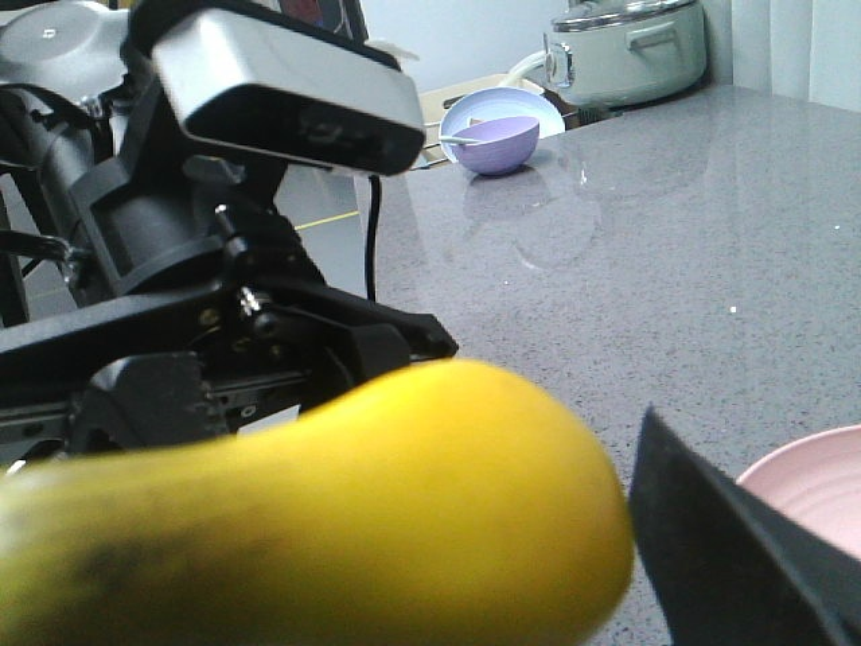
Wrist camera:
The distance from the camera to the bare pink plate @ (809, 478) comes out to 32.2 cm.
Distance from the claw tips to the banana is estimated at 6.0 cm.
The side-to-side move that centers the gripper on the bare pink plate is 18.0 cm to the right.
